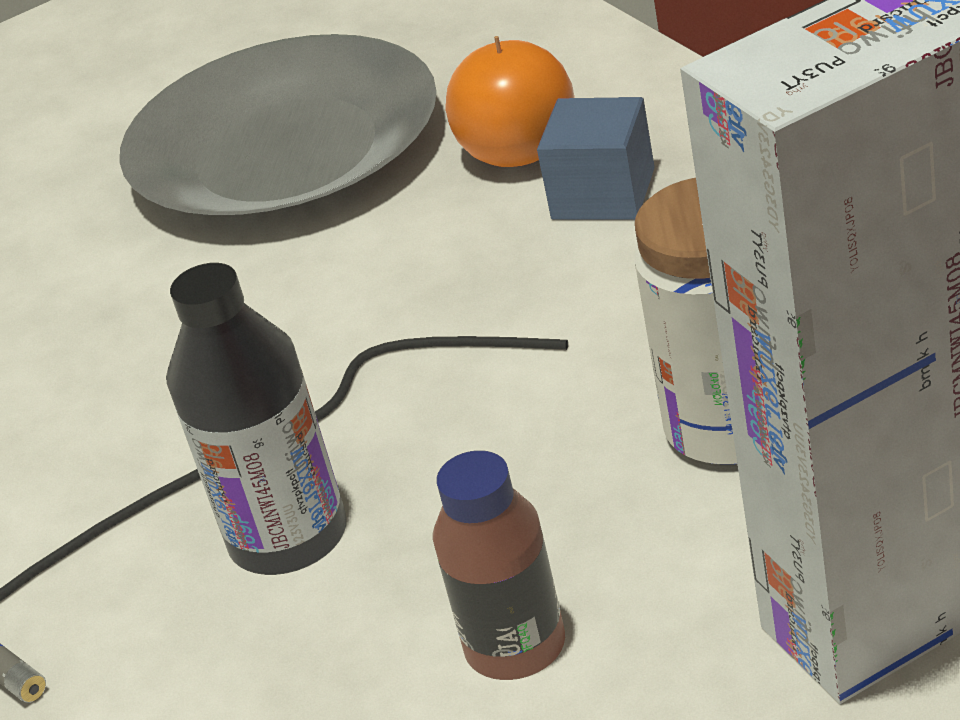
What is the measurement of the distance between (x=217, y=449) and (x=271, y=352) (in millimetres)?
51

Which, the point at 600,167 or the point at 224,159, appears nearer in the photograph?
the point at 600,167

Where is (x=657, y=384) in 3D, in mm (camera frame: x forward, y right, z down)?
(963, 83, 11)

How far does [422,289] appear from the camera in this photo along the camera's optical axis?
1124 mm

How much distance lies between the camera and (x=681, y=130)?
1.198 m

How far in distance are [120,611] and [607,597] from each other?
0.760ft

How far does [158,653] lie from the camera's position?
943 millimetres

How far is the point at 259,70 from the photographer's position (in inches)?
51.68

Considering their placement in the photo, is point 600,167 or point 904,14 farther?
point 600,167

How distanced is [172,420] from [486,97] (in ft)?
0.839

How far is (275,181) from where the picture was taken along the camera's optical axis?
1230 mm

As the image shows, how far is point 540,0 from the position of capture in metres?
1.349

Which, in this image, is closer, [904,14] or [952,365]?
[904,14]

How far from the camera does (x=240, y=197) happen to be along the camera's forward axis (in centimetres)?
122.3

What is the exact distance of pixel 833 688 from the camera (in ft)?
2.768

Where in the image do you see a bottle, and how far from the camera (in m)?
[251,427], 0.914 m

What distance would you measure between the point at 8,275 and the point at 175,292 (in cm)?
34.5

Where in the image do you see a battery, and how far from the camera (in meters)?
(20, 677), 0.927 meters

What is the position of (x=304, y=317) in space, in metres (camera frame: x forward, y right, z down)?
(1.124, -0.096, -0.023)
